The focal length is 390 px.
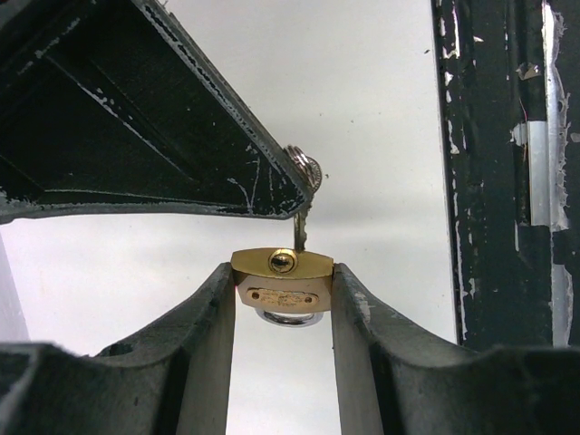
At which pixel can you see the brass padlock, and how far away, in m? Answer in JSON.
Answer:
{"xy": [284, 289], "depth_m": 0.139}

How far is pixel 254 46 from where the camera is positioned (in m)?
0.339

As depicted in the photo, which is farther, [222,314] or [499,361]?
[222,314]

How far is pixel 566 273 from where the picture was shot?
0.849ft

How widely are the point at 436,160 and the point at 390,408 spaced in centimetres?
25.7

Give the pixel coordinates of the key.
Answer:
(299, 228)

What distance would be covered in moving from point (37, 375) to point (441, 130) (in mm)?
291

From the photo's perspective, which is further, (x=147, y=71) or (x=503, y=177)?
(x=503, y=177)

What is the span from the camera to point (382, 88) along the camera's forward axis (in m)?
0.295

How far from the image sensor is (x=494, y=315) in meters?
0.291

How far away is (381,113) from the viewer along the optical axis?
30.0cm

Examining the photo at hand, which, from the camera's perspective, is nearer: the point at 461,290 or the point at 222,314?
the point at 222,314

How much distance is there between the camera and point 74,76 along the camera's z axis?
0.088 m

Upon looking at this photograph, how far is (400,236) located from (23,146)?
0.883 feet

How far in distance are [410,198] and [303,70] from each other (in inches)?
5.38

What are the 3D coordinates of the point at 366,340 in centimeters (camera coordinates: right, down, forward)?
(1.5, 2.5, 7.8)

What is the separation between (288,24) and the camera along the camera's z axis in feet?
1.048

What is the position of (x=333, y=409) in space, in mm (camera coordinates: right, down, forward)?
(44, 190, 387)

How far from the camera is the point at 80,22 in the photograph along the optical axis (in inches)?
3.13
